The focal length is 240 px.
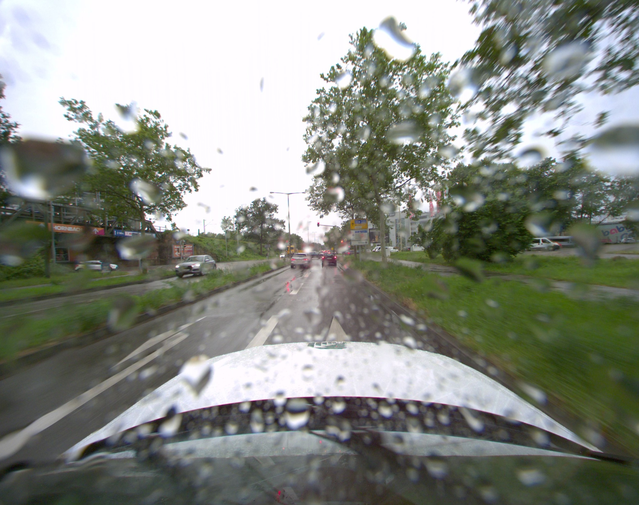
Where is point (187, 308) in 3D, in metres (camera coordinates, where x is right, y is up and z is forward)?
(-4.01, -1.67, 7.04)

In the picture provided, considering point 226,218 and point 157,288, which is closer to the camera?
point 157,288

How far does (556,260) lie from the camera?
1495 cm

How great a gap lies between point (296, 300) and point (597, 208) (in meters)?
80.7

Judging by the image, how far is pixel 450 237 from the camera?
20259 millimetres

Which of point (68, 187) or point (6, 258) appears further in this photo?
point (6, 258)

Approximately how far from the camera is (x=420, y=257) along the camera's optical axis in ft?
91.3

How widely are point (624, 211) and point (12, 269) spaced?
375 feet

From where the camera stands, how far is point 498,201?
1596 cm

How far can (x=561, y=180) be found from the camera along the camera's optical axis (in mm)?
55979

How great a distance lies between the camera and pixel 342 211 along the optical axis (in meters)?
31.1

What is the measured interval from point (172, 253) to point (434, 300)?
54.5m

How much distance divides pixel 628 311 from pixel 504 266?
475 inches

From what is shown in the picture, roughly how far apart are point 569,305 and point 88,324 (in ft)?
29.4

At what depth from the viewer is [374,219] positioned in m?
26.5

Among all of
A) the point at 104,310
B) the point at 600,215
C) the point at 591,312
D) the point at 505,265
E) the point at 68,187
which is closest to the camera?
the point at 591,312

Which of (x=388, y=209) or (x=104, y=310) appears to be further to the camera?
(x=388, y=209)

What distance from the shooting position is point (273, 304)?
6963mm

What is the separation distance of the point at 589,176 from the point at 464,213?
72.6 meters

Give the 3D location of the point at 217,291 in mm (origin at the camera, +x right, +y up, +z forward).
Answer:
(-4138, -1551, 9267)

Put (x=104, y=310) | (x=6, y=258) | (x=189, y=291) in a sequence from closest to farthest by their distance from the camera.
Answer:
(x=104, y=310) < (x=189, y=291) < (x=6, y=258)

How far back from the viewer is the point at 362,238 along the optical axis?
2683 cm

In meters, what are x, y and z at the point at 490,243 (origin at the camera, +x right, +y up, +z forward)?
(11.04, 0.47, 15.83)
